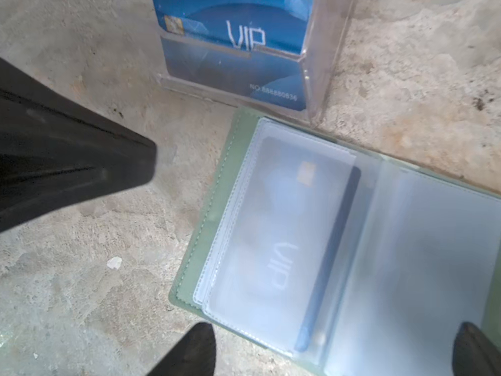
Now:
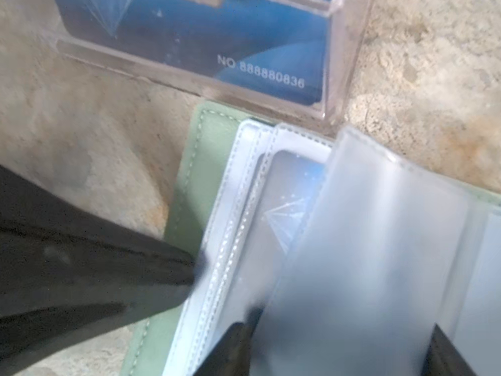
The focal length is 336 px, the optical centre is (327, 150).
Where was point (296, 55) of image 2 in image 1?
[290, 83]
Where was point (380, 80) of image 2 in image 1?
[345, 96]
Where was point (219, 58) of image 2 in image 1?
[251, 85]
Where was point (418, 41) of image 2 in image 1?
[368, 73]
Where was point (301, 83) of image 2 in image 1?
[295, 98]
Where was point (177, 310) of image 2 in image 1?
[222, 231]
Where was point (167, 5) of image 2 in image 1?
[224, 58]
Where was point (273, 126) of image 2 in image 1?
[280, 124]
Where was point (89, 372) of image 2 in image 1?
[170, 272]
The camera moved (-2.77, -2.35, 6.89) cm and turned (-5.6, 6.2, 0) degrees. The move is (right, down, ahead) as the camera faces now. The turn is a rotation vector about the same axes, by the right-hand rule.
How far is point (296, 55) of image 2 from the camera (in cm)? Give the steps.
Match in image 1: (290, 83)
Lens distortion: small, but non-square pixels can throw off triangulation
Estimated depth ≈ 8.9 cm
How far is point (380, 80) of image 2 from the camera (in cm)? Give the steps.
Match in image 1: (345, 96)
Lens distortion: small
With the camera's turn undone = (345, 96) rotated by (5.6, -6.2, 0) degrees = (309, 62)
Parallax in x = 309 - 380 = -71 px
Pixels from centre = 309 - 327 = -18 px
Depth = (focal length × move right - pixels from centre × move ahead) / parallax = (336 × (-2.77) - (-18) × 6.89) / (-71) = (-930.72 - (-124.02)) / (-71) = -806.7 / (-71) = 11.4 cm
